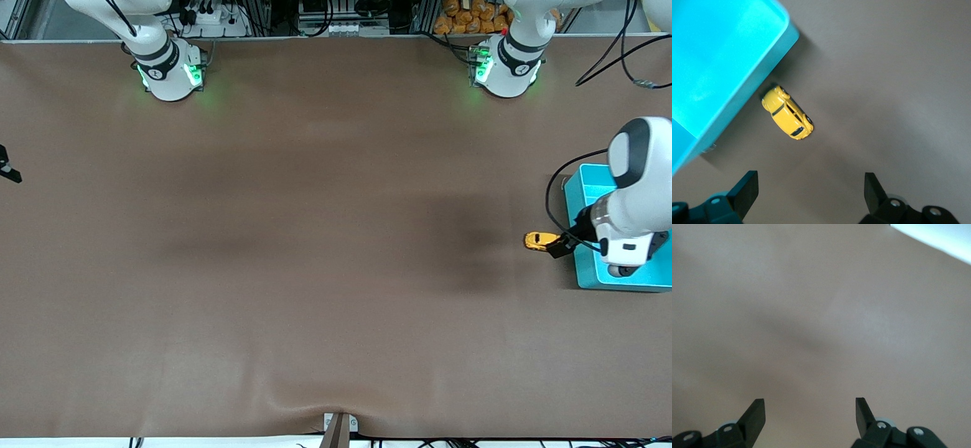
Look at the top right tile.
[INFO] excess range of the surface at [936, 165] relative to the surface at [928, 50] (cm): 4.9
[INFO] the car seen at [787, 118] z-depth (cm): 31.1
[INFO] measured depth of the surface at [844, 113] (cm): 33.1
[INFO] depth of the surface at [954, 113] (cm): 31.1
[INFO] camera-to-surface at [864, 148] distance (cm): 34.4
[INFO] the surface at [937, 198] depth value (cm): 35.6
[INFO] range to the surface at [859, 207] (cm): 37.9
